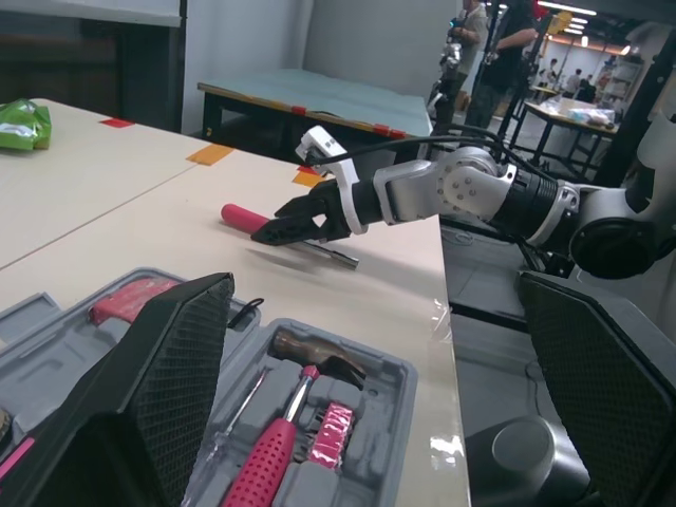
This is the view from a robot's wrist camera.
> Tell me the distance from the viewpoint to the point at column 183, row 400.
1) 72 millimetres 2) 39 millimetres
1
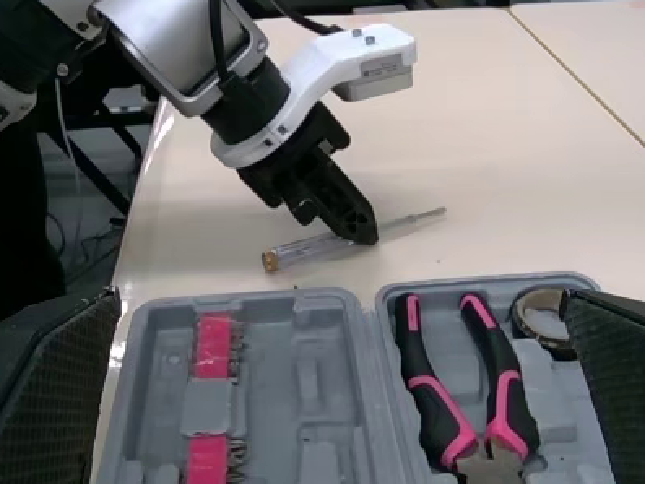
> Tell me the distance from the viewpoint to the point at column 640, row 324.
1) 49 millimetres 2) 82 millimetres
2
